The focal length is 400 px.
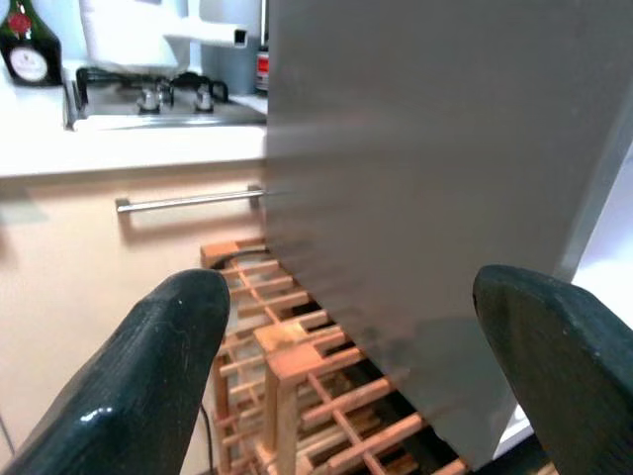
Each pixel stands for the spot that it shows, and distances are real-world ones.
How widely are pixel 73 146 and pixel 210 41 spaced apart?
0.359 meters

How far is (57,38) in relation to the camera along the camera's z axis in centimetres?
77.4

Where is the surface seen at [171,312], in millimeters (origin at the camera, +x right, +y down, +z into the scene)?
(-27, 14, 73)

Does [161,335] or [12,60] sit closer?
[161,335]

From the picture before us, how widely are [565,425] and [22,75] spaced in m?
1.019

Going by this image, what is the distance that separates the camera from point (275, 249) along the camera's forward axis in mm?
604

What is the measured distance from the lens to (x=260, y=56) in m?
0.866

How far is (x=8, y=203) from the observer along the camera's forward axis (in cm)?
47.0

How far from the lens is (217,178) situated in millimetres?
580

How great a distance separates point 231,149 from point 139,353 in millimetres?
518

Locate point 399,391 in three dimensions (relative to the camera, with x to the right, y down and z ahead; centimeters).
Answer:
(7.8, 15.4, 40.2)

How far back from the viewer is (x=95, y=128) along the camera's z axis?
511 mm

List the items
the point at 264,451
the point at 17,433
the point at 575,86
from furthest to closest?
the point at 17,433, the point at 264,451, the point at 575,86

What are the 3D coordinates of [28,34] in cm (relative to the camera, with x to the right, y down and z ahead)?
(-55.4, -38.5, 75.4)

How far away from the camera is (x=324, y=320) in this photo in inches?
18.82

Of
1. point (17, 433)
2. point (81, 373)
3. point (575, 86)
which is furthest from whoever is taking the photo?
point (17, 433)

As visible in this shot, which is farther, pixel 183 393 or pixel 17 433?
pixel 17 433

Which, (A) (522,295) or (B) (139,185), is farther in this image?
(B) (139,185)

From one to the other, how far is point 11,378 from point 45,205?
27.2 centimetres

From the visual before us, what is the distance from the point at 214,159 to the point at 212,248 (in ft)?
0.459

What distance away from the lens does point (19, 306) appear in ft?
1.737

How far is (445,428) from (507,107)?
0.267m

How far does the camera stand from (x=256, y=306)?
20.21 inches
